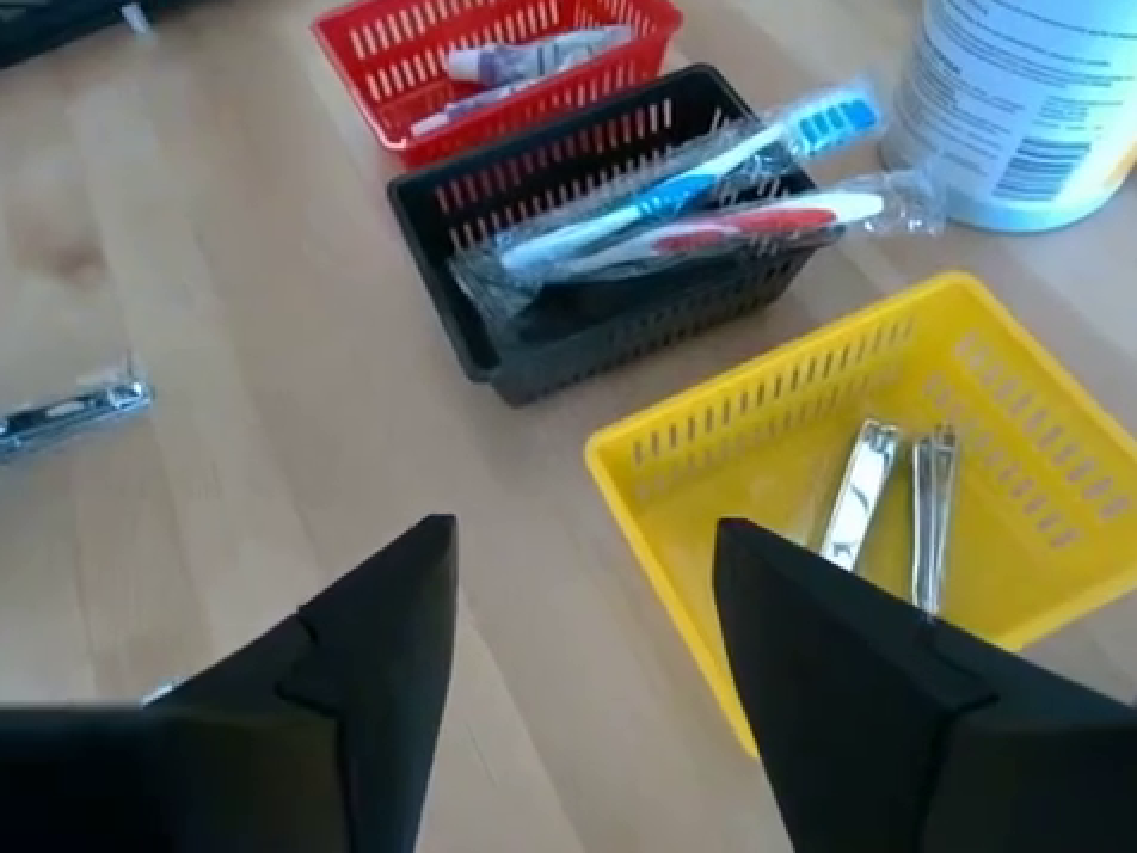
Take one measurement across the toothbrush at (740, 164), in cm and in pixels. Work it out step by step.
Real span ≈ 15.0 cm
Edges: (525, 269), (871, 101)
Apparent span = √((871 − 525)² + (269 − 101)²) = 385 px
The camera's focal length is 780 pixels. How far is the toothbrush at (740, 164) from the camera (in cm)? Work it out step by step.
Distance = focal length × real span / apparent span = 780 × 15.0 / 385 = 30.4 cm
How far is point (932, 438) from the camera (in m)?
0.288
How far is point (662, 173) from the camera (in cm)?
31.8
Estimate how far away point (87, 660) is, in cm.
30.1
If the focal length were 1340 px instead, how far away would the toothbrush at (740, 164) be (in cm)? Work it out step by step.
Distance = focal length × real span / apparent span = 1340 × 15.0 / 385 = 52.2 cm
